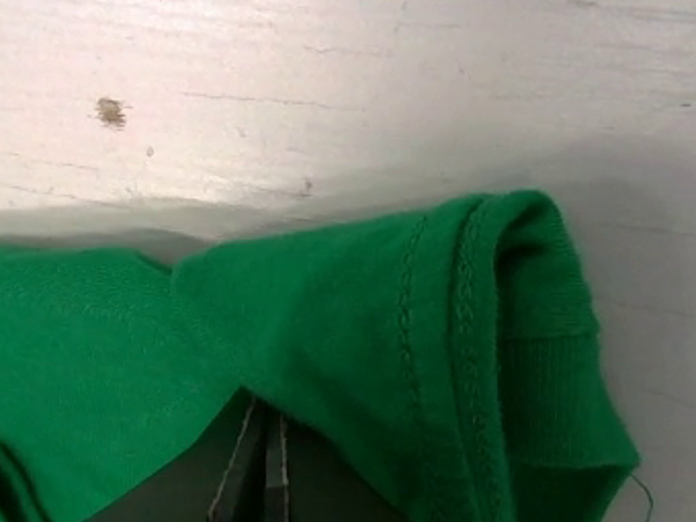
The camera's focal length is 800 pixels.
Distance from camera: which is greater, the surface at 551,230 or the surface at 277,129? The surface at 277,129.
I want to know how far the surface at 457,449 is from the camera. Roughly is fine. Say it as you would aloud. One hundred seventeen millimetres.
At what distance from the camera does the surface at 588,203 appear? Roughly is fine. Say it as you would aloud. One hundred fourteen millimetres.
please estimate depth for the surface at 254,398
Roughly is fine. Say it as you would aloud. One hundred thirty-one millimetres.
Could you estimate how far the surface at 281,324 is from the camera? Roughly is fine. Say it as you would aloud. One hundred thirty millimetres.
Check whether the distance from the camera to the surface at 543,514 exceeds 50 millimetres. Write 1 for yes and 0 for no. 1
